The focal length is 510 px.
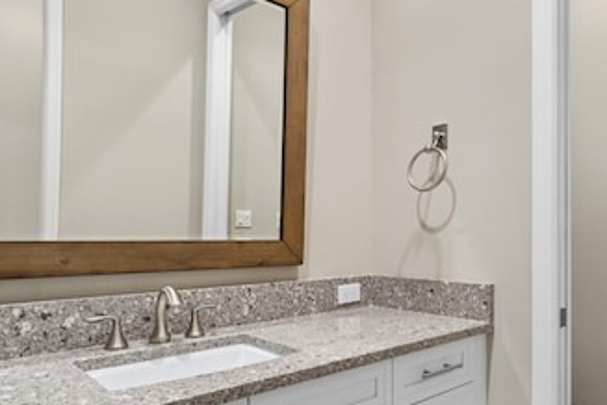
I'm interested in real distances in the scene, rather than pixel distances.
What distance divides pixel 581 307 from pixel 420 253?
1032 mm

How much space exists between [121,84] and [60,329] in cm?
64

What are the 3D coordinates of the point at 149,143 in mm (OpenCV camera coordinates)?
(-409, -156, 1531)

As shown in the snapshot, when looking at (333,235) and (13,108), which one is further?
(333,235)

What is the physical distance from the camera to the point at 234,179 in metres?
1.68

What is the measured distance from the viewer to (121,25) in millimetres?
1503

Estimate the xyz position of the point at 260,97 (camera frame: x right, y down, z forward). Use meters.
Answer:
(-0.12, -0.34, 1.74)

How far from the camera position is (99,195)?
57.0 inches

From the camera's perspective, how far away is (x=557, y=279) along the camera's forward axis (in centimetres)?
136

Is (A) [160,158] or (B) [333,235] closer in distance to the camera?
(A) [160,158]

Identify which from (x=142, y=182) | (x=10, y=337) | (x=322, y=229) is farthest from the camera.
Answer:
(x=322, y=229)

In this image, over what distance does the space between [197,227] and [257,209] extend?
0.21m

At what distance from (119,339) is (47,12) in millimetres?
810

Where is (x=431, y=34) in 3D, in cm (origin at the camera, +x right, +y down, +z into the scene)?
(46, -59, 179)

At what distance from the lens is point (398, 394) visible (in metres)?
1.27

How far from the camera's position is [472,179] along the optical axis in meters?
1.61

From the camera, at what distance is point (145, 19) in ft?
5.05

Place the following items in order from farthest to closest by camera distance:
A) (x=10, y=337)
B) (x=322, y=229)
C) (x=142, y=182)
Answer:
1. (x=322, y=229)
2. (x=142, y=182)
3. (x=10, y=337)

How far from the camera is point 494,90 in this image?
5.12 ft

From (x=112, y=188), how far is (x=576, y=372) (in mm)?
2097

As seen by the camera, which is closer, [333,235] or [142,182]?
[142,182]

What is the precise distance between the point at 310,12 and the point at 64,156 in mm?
958

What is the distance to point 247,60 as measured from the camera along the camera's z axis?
5.64 ft
